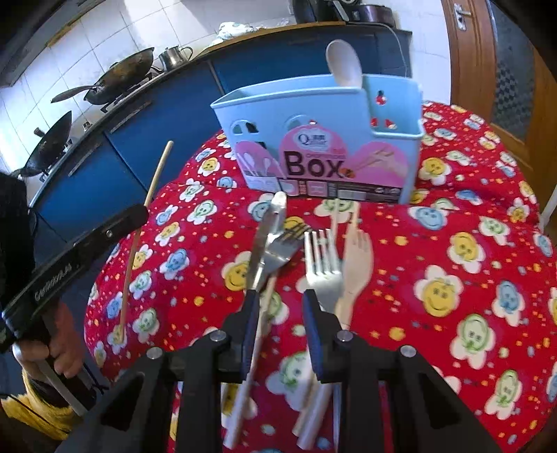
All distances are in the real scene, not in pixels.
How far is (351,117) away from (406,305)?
0.139 m

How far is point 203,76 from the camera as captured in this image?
18.68 inches

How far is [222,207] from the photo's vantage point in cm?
24.5

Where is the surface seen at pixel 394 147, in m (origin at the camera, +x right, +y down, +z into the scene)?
(0.091, -0.074, 0.137)

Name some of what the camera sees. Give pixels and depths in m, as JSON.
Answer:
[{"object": "table knife", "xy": [265, 244], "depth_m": 0.183}, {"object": "wooden fork", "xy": [357, 265], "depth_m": 0.147}, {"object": "white spoon", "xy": [343, 68], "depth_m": 0.136}, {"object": "red smiley-flower cloth", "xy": [453, 279], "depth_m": 0.118}, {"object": "box", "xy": [324, 139], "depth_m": 0.155}]

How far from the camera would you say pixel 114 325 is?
18.4 centimetres

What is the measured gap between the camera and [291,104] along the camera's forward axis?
0.456 ft

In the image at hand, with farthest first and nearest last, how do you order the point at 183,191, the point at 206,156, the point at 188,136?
the point at 188,136, the point at 206,156, the point at 183,191

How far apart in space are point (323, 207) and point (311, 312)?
12.4cm

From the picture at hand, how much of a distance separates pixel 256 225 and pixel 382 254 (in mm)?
120

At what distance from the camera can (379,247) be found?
155mm

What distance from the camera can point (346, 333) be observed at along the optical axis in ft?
0.251

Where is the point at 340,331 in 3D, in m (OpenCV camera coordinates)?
(0.025, 0.036, 0.078)

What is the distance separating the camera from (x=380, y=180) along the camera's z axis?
0.550ft

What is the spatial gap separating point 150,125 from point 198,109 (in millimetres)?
159

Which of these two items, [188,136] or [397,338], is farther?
[188,136]

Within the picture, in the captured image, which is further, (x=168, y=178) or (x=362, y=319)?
(x=168, y=178)

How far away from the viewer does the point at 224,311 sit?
0.164m
